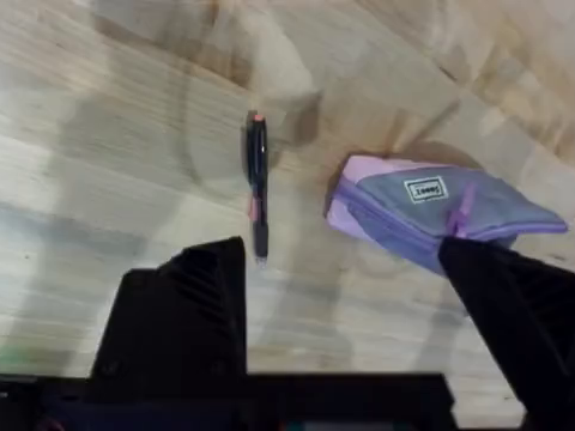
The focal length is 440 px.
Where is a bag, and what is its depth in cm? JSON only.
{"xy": [406, 202], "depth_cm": 35.9}
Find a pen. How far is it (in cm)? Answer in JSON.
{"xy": [256, 123], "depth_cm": 33.5}
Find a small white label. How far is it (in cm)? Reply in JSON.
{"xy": [428, 189], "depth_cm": 37.1}
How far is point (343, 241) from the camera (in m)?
0.44
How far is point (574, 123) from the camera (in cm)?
49.7
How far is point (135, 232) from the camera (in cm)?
34.6
